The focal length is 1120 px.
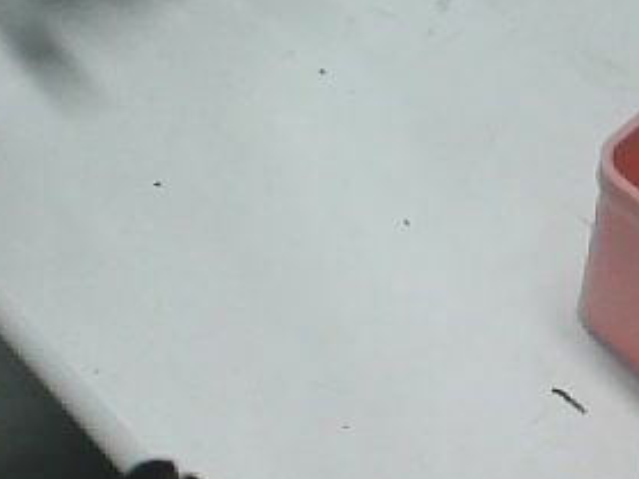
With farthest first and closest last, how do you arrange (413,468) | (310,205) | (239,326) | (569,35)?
(569,35) > (310,205) > (239,326) > (413,468)

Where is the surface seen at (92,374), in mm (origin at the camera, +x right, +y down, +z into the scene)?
(-87, 52, 446)

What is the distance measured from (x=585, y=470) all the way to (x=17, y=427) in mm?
908

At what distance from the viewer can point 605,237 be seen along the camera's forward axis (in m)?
0.395

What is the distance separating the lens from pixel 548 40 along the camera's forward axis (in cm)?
54.2

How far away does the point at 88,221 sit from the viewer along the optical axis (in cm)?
48.3

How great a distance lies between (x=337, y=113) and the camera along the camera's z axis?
516 millimetres

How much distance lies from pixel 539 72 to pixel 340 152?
107mm

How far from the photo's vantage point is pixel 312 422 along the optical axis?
43.4 cm

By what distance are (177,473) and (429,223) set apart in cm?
38.2

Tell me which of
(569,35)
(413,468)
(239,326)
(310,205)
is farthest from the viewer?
(569,35)

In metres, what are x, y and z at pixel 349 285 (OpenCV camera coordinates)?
(0.012, 0.019, 0.468)

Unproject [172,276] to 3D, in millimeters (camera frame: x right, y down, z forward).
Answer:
(-60, 15, 469)

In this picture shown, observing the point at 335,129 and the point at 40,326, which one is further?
the point at 335,129

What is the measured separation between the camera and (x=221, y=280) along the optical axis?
46.8 cm

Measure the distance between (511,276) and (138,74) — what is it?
19.6 cm

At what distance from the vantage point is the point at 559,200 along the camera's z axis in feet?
1.609

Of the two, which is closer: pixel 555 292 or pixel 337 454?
pixel 337 454

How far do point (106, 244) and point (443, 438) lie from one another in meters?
0.161

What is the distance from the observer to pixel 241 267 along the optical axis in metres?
0.472

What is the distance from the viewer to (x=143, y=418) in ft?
1.429
